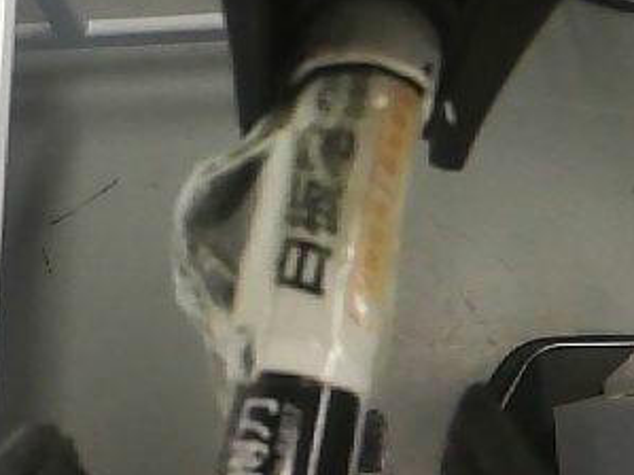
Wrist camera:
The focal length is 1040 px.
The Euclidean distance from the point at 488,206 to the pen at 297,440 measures 108.6 cm.
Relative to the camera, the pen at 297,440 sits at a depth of 10.8 cm.
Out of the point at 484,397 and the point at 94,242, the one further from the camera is the point at 94,242.
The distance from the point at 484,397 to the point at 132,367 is 103.0 cm.
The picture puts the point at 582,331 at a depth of 112.6 cm.
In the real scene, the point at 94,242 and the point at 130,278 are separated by 6.1 cm, point to point.
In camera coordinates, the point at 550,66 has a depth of 123.3 cm.
